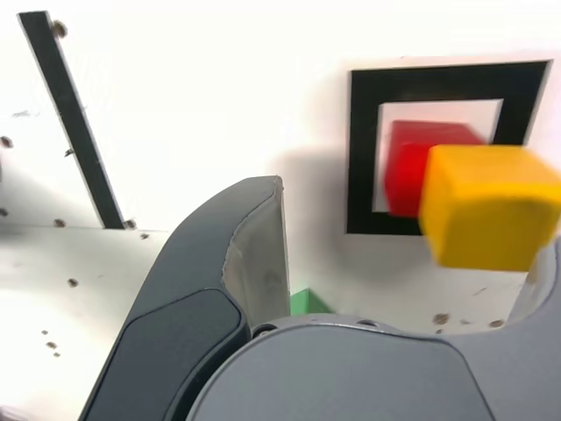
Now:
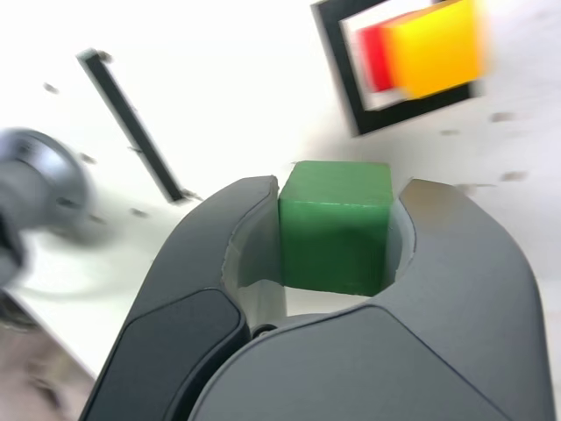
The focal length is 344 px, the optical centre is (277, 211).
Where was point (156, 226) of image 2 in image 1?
[78, 243]
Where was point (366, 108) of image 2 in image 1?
[375, 209]
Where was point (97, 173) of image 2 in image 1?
[14, 160]
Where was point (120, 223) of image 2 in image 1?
[31, 224]
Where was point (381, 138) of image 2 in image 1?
[375, 243]
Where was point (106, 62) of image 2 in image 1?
[57, 35]
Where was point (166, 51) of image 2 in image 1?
[145, 53]
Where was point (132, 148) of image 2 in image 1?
[69, 150]
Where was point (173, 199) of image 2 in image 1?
[107, 227]
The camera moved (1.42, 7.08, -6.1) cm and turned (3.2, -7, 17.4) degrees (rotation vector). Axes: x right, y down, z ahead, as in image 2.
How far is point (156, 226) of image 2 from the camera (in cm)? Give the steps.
In image 1: (78, 243)
Lens distortion: small
Without the rotation = (78, 243) rotated by (-3.2, 7, -17.4) degrees = (148, 309)
Shift in y = 309 - 226 = 83 px
Pixels from centre = 309 - 211 = 98 px
Depth = (focal length · move down - pixels from centre · move ahead) / shift = (344 · 7.08 - 98 · (-6.1)) / 83 = (2435.52 - (-597.8)) / 83 = 3033.32 / 83 = 36.5 cm
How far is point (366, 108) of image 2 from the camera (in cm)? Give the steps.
In image 1: (375, 209)
Lens distortion: small
Without the rotation = (375, 209) rotated by (-3.2, 7, -17.4) degrees = (419, 191)
Shift in y = 191 - 108 = 83 px
Pixels from centre = 191 - 211 = -20 px
Depth = (focal length · move down - pixels from centre · move ahead) / shift = (344 · 7.08 - (-20) · (-6.1)) / 83 = (2435.52 - 122) / 83 = 2313.52 / 83 = 27.9 cm
